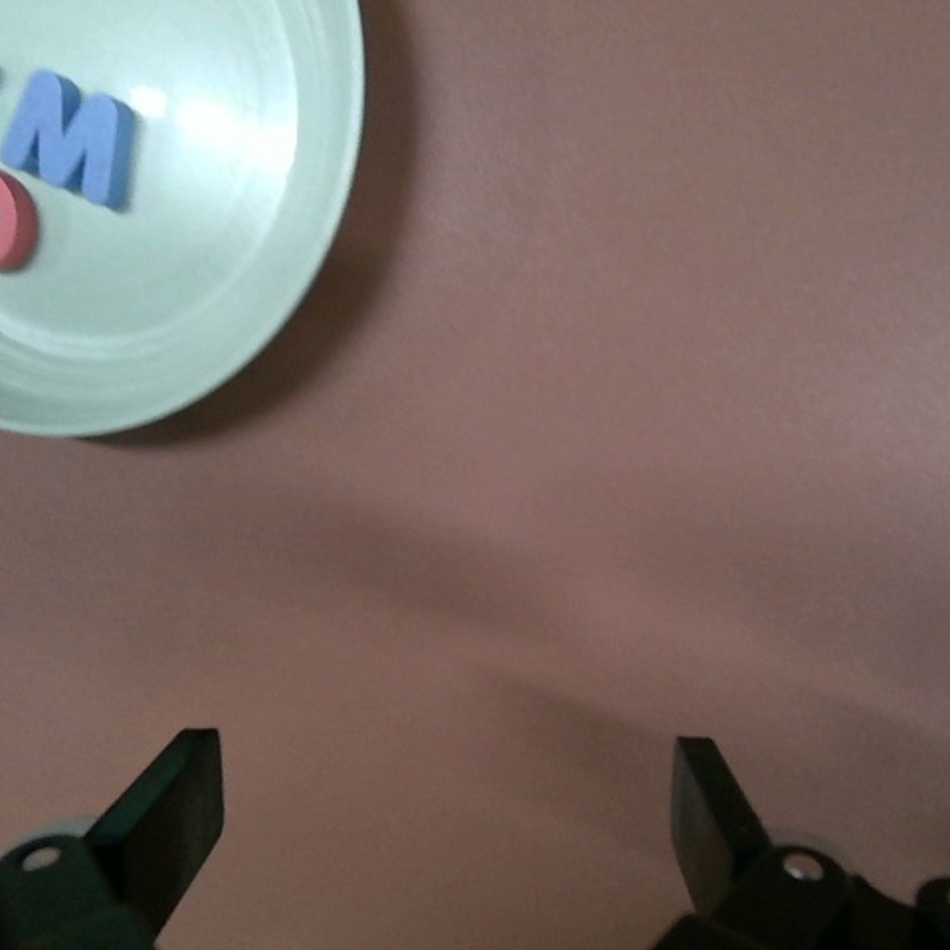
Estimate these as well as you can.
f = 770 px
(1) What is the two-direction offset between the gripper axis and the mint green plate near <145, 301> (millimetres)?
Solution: left 101 mm, then up 113 mm
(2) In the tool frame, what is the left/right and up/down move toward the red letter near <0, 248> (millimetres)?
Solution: left 148 mm, then up 130 mm
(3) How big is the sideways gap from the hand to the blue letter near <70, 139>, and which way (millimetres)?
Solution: left 120 mm
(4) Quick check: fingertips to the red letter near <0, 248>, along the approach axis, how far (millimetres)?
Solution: ~89 mm
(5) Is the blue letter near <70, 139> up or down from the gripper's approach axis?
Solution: up
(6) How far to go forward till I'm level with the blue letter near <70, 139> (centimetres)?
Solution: ~8.2 cm
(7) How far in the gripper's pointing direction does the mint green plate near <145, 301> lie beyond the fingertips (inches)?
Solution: ~3.5 in
